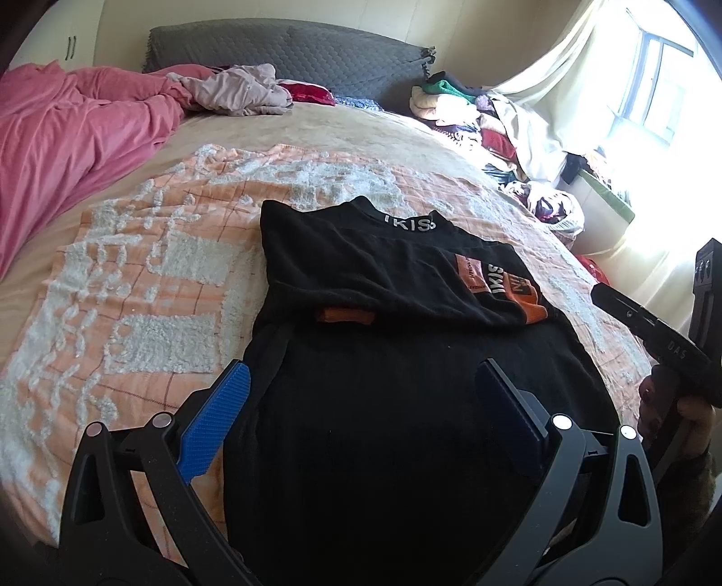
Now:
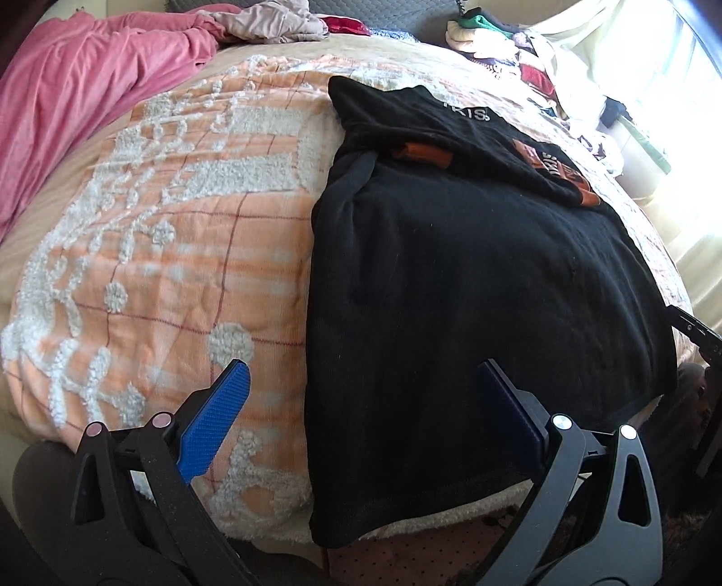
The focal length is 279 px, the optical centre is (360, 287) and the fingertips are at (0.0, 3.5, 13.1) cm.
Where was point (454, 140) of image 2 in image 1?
[376, 297]
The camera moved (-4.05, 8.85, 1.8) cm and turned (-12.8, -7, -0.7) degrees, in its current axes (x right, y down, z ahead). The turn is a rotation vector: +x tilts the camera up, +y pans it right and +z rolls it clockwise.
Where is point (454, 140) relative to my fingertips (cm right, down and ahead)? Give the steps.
In image 1: (376, 297)
Lens distortion: too large to triangulate
Depth by eye ≈ 21.6 cm
Right of the camera ≈ 8.5 cm
Down from the camera ≈ -13.3 cm
Offset = (right, down, depth) − fingertips = (8.5, -13.3, 21.6) − (0.0, 3.5, 13.1) = (8.5, -16.8, 8.5) cm
Would the fingertips close on that exact spot? no
